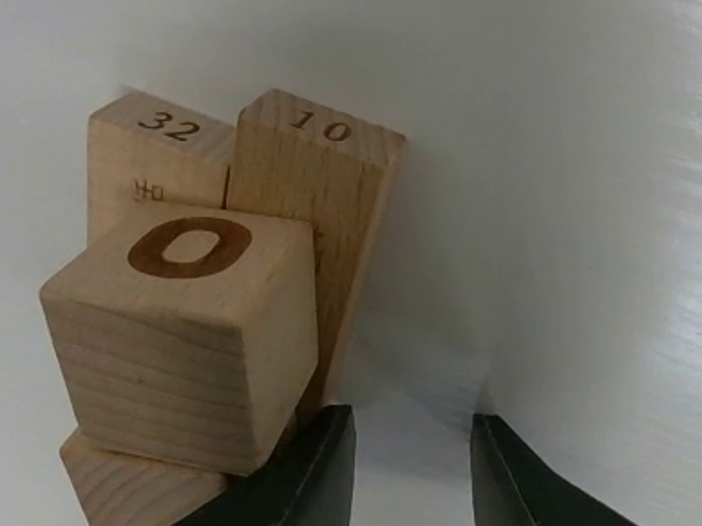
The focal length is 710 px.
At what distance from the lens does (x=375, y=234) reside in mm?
124

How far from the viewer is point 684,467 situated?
135 mm

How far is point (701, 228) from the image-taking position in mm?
112

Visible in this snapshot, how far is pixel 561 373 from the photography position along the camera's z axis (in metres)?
0.13

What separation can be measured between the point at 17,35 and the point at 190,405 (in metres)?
0.08

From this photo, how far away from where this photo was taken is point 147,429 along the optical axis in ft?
0.35

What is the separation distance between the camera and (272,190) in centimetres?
11.5

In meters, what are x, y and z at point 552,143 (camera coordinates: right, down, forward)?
(0.032, -0.019, 0.113)

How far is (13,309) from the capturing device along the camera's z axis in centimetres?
16.9

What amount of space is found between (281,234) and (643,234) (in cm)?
5.9

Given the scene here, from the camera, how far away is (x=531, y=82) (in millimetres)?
109

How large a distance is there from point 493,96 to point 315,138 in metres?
0.03

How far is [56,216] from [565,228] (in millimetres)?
101

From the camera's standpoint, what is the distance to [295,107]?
0.385 feet

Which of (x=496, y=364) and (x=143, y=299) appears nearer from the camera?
(x=143, y=299)

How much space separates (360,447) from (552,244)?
0.07 meters

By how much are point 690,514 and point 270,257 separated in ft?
0.35

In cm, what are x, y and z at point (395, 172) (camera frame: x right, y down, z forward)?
(0.8, -1.5, 11.9)

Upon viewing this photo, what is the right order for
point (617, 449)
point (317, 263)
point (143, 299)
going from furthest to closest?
point (617, 449)
point (317, 263)
point (143, 299)

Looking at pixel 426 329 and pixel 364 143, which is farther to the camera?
pixel 426 329

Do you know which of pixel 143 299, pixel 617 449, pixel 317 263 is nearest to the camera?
pixel 143 299

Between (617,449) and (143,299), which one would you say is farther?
(617,449)

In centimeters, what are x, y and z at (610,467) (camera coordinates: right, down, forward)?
(5.4, 4.2, 14.1)
